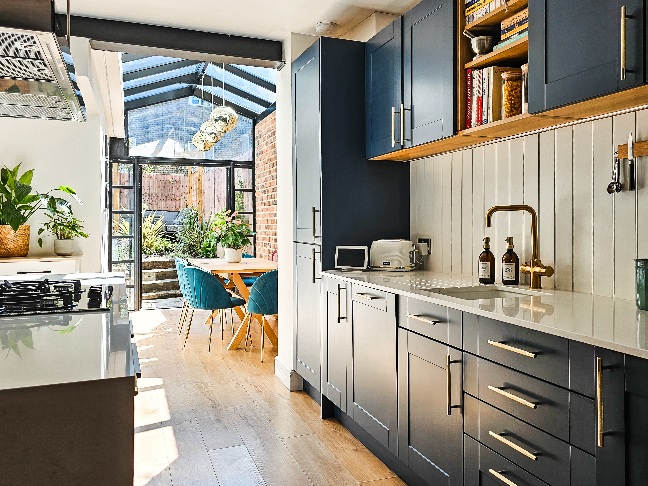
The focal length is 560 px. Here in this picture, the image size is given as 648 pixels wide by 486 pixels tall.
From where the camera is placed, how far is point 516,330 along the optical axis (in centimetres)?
164

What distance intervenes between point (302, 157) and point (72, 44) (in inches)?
65.7

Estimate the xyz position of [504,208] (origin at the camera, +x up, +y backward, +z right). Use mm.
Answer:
(149, -2390, 786)

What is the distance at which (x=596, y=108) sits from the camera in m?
1.94

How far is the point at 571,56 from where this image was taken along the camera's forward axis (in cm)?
184

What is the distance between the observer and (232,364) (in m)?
4.59

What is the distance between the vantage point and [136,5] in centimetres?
337

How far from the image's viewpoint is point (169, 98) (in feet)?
26.2

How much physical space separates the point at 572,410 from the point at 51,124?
507 cm

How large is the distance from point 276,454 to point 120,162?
595 cm

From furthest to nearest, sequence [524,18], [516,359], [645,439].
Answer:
1. [524,18]
2. [516,359]
3. [645,439]

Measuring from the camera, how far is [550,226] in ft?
7.74

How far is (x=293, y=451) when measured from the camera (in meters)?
2.79

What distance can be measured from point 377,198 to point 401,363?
1.34 metres

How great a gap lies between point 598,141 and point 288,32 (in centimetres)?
242

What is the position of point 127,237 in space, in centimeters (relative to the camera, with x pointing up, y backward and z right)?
(6, -770, -266)

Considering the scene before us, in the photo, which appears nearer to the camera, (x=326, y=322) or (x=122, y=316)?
(x=122, y=316)

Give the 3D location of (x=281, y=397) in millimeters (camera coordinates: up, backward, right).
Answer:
(-1032, -3703, -283)

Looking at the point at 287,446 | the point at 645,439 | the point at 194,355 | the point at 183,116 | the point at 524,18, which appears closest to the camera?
the point at 645,439

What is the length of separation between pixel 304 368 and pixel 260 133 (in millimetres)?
5043

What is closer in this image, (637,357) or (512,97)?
(637,357)

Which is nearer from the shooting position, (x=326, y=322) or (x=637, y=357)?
(x=637, y=357)

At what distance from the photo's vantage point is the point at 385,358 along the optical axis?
8.33 ft
